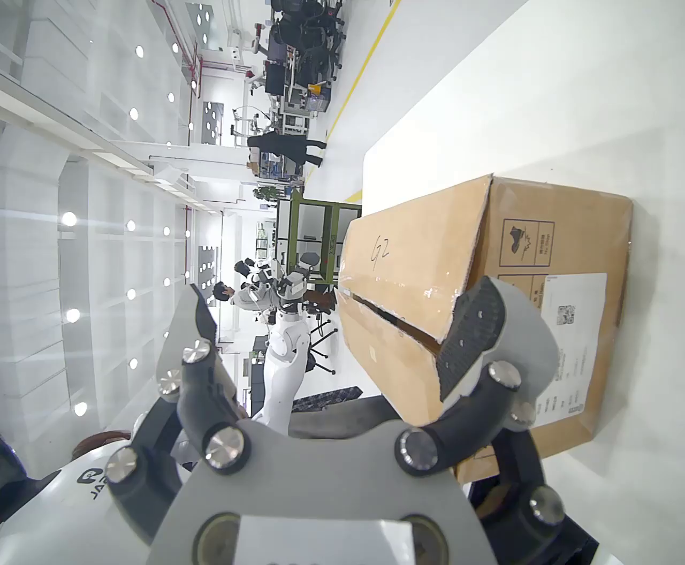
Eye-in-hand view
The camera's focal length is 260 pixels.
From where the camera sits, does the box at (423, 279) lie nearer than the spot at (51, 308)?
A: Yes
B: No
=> A
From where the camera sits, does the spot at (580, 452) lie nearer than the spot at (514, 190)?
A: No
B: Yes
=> A
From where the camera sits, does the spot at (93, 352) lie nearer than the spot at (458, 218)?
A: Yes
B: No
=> B
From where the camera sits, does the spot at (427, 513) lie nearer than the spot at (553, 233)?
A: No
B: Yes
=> B
